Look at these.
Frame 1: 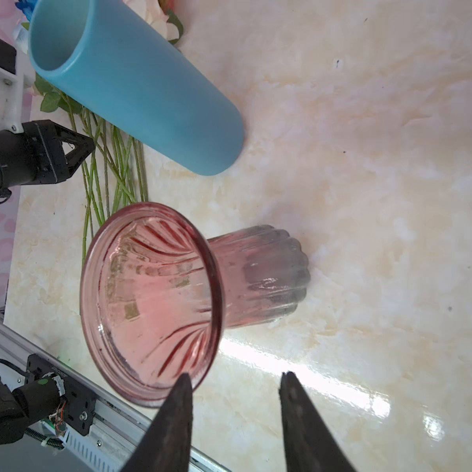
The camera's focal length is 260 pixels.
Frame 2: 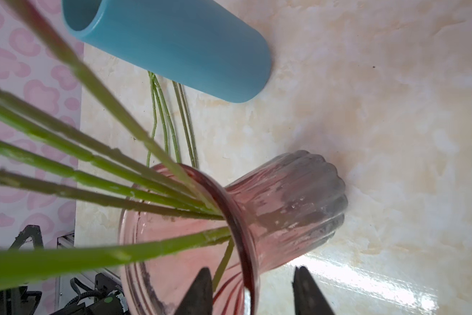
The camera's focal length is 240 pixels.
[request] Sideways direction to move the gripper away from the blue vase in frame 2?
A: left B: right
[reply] B: right
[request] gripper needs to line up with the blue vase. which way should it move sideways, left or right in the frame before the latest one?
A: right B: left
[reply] B: left
